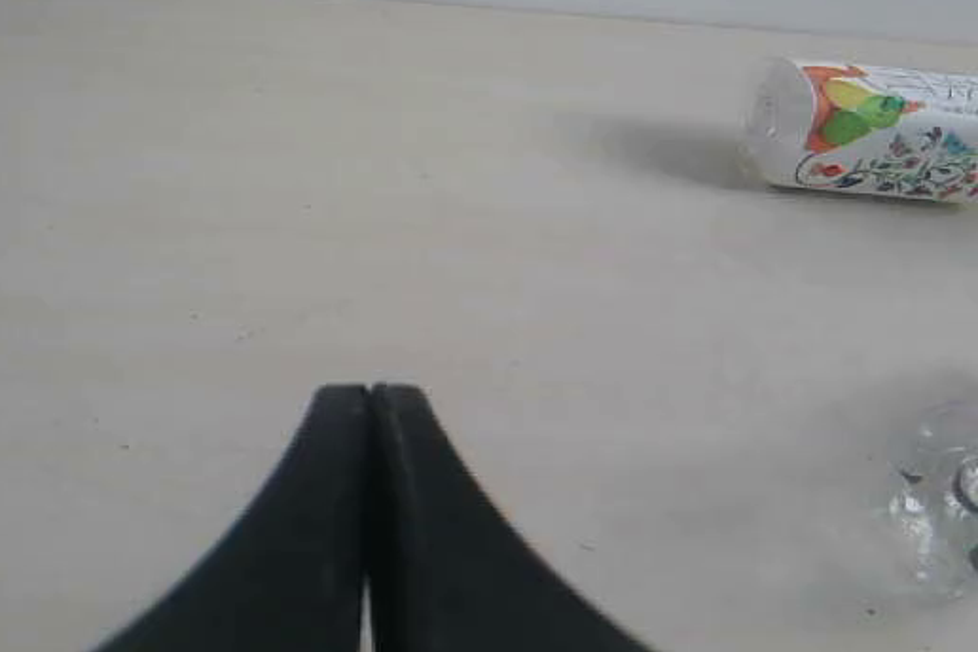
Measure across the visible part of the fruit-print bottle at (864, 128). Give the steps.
Real span ≈ 7.1 cm
Edge pixels: (858, 195), (870, 67)
Apparent span = sqrt((870 - 858)^2 + (195 - 67)^2) = 129 px
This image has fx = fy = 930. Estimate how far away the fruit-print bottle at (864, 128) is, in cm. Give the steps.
Depth = focal length * real span / apparent span = 930 * 7.1 / 129 = 51.2 cm
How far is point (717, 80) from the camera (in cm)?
63.7
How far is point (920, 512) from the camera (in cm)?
34.2
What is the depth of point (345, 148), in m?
0.510
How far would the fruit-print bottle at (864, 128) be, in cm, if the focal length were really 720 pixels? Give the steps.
Depth = focal length * real span / apparent span = 720 * 7.1 / 129 = 39.6 cm
